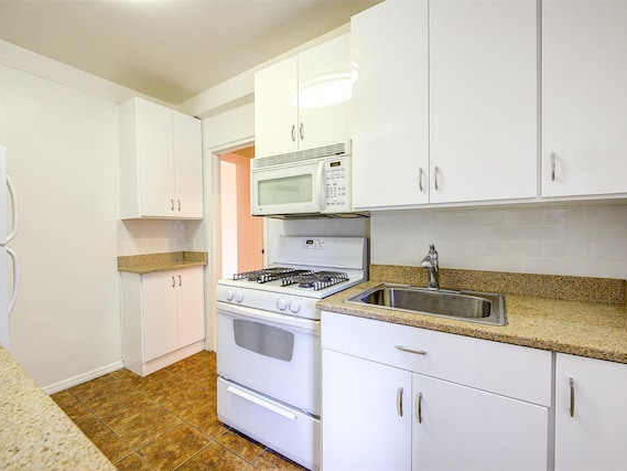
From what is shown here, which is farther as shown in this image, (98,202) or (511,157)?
(98,202)

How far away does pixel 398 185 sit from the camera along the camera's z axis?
144 centimetres

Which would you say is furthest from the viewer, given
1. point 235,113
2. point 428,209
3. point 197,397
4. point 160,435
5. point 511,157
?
point 235,113

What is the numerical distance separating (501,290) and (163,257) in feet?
9.33

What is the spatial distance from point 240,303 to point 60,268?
167 cm

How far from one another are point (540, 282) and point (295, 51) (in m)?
2.16

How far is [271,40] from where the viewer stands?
205 centimetres

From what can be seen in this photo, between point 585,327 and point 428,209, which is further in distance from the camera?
point 428,209

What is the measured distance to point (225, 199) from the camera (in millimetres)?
3584

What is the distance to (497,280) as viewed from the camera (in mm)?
1545

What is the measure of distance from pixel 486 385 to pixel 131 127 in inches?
115

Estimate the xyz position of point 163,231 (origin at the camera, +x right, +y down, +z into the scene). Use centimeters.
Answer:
(-153, -4, 293)

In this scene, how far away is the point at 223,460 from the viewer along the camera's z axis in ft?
5.10

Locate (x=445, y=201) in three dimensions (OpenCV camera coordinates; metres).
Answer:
(0.60, -0.15, 1.33)

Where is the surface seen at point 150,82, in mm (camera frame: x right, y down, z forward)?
(-1444, -1354, 2544)

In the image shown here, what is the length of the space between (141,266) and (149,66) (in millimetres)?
1698

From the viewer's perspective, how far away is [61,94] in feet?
7.28

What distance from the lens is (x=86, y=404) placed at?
2047mm

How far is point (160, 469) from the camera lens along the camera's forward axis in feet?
4.87

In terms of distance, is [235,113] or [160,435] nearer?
[160,435]

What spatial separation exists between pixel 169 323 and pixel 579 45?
310 cm

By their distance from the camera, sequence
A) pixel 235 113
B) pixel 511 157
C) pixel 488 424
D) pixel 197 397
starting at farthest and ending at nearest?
pixel 235 113
pixel 197 397
pixel 511 157
pixel 488 424

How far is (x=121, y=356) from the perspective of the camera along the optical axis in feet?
8.56
